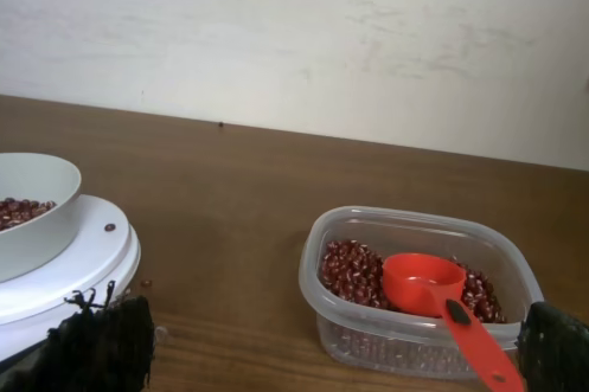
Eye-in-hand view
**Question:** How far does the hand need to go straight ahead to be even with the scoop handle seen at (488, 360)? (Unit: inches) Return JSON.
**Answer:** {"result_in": 2.2}

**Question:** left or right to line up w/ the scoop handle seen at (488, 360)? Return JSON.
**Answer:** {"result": "right"}

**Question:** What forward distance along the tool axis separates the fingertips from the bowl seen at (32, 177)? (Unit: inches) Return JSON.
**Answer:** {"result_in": 8.3}

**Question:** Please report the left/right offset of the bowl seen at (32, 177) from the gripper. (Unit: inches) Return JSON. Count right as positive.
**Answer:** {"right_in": -10.1}

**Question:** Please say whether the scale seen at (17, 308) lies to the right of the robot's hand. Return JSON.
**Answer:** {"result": false}

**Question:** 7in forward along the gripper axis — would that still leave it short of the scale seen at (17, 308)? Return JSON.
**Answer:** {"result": false}

